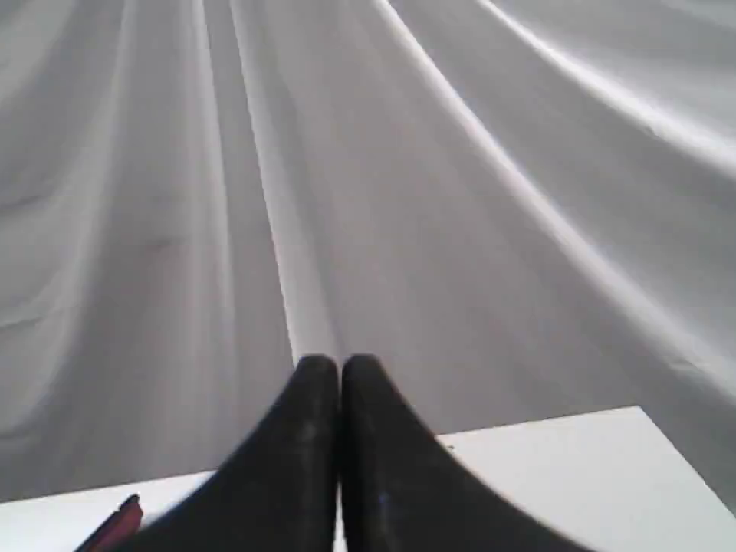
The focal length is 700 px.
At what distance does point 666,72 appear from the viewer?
2.699ft

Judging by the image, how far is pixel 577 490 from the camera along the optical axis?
0.562 meters

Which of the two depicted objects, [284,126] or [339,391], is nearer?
[339,391]

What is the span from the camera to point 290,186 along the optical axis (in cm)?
88.2

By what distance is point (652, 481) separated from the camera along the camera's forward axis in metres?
0.560

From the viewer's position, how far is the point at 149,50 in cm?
80.7

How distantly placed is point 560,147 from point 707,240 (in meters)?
0.221

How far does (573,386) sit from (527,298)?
0.467 ft

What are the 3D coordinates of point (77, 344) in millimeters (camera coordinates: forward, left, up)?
(935, 391, -92)

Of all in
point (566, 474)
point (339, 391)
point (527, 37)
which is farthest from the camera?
point (527, 37)

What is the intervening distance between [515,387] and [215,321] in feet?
1.370

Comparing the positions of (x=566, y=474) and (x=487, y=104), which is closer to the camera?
(x=566, y=474)

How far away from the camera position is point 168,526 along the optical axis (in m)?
0.067

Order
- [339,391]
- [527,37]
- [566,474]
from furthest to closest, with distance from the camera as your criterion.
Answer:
1. [527,37]
2. [566,474]
3. [339,391]

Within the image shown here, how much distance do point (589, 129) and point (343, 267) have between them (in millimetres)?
348

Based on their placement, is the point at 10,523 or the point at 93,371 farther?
the point at 93,371

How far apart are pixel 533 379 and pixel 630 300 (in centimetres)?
16.6

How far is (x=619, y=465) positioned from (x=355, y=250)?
44.1cm

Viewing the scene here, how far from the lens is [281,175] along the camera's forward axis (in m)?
0.873

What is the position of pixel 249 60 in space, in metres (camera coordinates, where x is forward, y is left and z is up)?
(0.817, 0.141, 0.256)

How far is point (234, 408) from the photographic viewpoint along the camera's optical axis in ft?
3.215

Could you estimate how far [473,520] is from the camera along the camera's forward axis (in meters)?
0.069

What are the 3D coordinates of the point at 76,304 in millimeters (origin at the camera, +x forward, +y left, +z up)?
(906, 382, -38)
